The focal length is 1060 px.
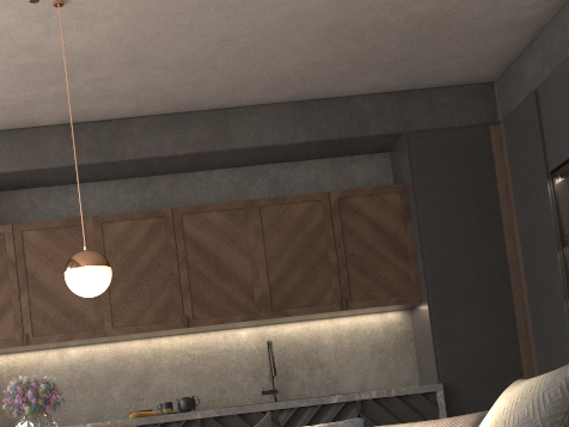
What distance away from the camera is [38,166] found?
7.36 meters

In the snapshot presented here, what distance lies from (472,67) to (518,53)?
315mm

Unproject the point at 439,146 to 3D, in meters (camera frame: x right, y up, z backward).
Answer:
(1.09, 0.46, -7.72)

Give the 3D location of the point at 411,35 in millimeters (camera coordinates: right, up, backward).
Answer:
(769, 1069, -6788)

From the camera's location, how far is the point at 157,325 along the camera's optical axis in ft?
24.1

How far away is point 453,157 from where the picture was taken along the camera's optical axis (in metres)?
7.72

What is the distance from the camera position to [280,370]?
7727 mm

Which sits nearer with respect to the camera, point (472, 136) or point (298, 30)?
point (298, 30)

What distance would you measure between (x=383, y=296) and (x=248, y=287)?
966mm

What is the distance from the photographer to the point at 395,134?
25.5ft

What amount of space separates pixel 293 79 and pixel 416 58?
808 mm

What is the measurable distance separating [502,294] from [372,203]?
3.68ft

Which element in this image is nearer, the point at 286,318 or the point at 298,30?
the point at 298,30

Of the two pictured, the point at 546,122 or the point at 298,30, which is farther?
the point at 546,122

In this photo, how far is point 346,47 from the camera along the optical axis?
269 inches

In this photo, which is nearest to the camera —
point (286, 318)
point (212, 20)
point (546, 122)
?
point (212, 20)

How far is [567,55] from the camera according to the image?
667 centimetres

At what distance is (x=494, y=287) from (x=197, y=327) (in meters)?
2.10

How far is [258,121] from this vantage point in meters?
7.63

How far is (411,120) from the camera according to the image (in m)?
7.76

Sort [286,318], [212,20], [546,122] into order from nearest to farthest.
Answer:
[212,20]
[546,122]
[286,318]

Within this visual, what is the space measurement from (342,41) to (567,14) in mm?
1321

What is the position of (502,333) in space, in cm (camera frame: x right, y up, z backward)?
(152, -84, -747)
